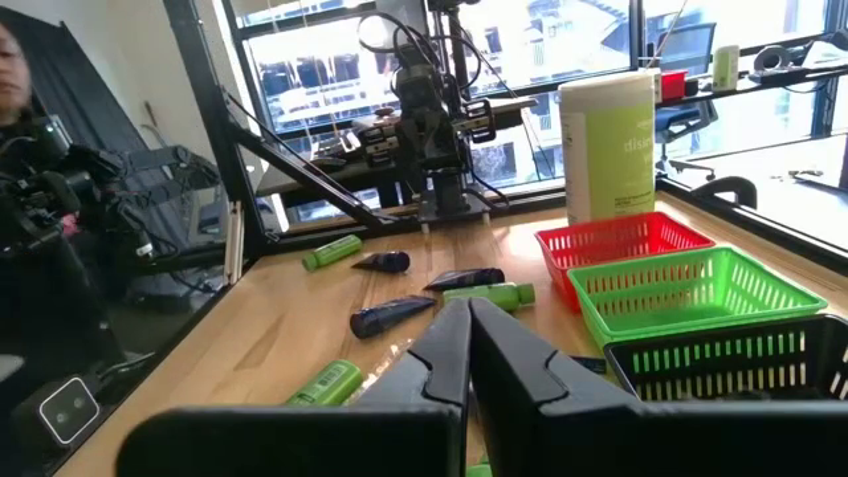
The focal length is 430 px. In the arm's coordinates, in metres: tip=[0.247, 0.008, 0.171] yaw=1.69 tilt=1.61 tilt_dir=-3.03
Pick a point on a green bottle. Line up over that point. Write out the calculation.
Green bottle: pixel (510, 296)
Going straight down, the gripper lands: below the picture
Gap right in the picture ≈ 0.044 m
Gap up in the picture ≈ 0.310 m
Picture right, in the arm's axes = (cos(yaw), sin(yaw)) = (cos(1.69), sin(1.69)) = (-0.119, 0.993)
Picture up, in the arm's axes = (-sin(yaw), cos(yaw)) = (-0.993, -0.119)
Move = gap right × picture right + gap up × picture up = 0.044 × (-0.119, 0.993) + 0.310 × (-0.993, -0.119) = (-0.313, 0.007) m
Goal = tip + move = (0.247, 0.008) + (-0.313, 0.007) = (-0.066, 0.015) m
Length of the move = √((-0.313)² + 0.007²) = 0.313 m
Lined up before moving (within 0.02 m)? 0.313 ≥ 0.02, so no
